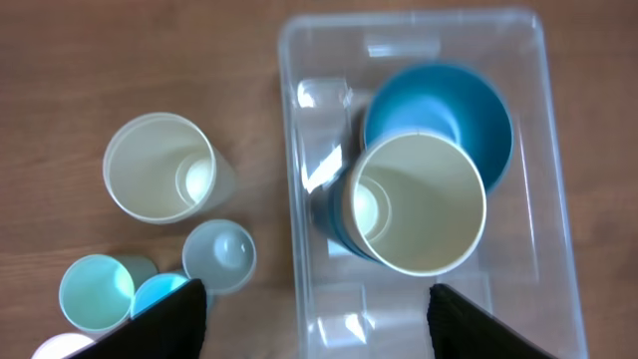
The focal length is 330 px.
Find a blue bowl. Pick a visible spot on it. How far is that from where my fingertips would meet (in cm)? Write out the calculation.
Where the fingertips would meet: pixel (317, 295), depth ≈ 9.5 cm
Blue bowl: pixel (437, 99), depth ≈ 40.9 cm
Forward = object depth - fingertip depth = 40.9 - 9.5 = 31.4 cm
Right of the fingertips ≈ 14.8 cm
Down from the fingertips ≈ -13.7 cm
Total distance = sqrt(forward^2 + right^2 + down^2) = sqrt(31.4^2 + 14.8^2 + (-13.7)^2) = 37.3 cm
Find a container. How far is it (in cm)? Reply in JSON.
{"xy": [362, 302], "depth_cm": 43.2}
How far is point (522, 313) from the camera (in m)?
0.444
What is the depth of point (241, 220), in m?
0.432
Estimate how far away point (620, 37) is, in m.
0.490
